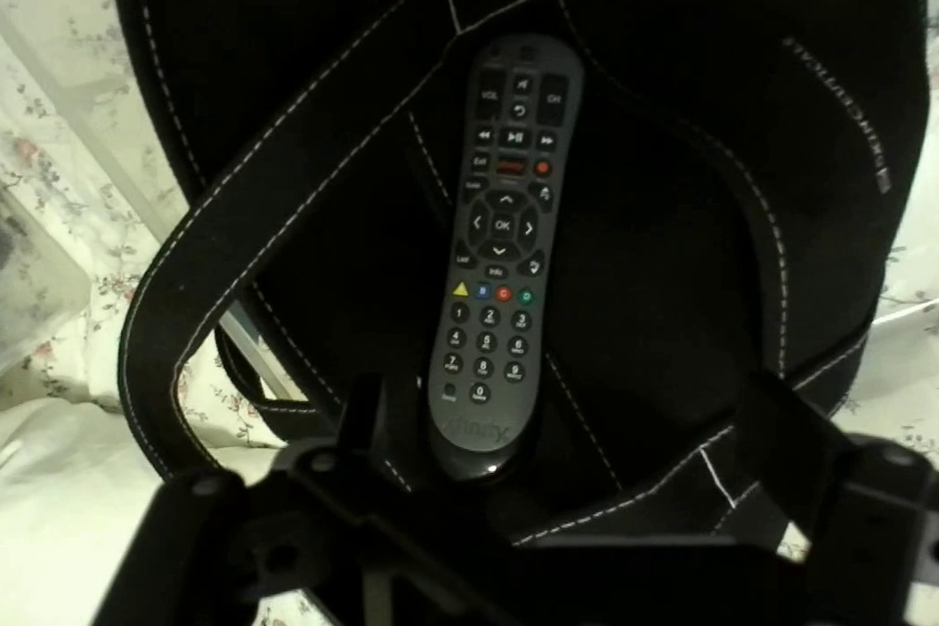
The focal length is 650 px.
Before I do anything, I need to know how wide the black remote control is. 42 mm
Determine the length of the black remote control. 186 mm
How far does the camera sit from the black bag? 281 mm
